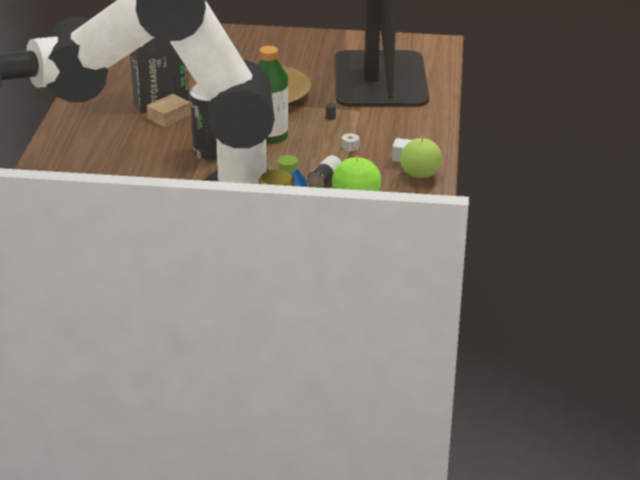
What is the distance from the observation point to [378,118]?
7.979 feet

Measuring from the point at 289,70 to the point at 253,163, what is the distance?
47.3 cm

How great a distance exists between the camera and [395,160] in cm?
230.1

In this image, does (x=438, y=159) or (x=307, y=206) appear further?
(x=438, y=159)

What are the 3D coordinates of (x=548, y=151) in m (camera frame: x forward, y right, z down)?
(3.762, 0.629, -0.244)

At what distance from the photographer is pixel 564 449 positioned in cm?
274.4

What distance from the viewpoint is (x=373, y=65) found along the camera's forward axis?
251.4 centimetres

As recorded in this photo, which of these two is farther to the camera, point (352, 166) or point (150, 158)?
point (150, 158)

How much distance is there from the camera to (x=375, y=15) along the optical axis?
2.46m

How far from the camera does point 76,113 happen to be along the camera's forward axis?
2440 millimetres

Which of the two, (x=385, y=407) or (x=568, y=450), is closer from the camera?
(x=385, y=407)

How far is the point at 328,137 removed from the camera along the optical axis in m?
2.37

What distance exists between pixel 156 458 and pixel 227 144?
48.1 cm

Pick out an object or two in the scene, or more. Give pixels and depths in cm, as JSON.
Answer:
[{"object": "gear", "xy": [350, 142], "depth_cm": 232.1}, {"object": "block", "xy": [169, 110], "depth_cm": 239.3}]

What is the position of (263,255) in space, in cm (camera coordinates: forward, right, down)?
(180.4, -7.5, 2.0)

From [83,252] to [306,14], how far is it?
2.81 m

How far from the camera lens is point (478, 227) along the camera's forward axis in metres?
3.43

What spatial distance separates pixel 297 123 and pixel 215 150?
197mm
